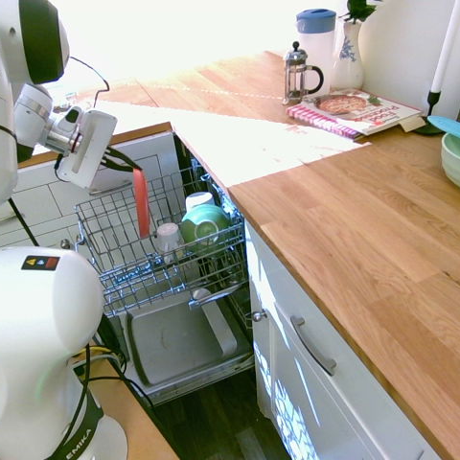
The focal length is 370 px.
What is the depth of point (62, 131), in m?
0.867
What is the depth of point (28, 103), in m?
0.762
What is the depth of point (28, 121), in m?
0.765
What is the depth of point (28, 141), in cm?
77.2
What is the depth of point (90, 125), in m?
0.895
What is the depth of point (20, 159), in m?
0.770
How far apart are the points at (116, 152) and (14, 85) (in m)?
0.326
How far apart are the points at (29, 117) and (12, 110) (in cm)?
3.0
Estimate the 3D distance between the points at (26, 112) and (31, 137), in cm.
5.0
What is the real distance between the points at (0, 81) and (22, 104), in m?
0.183
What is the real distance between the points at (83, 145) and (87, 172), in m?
0.068
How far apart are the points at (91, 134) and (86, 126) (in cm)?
2.2
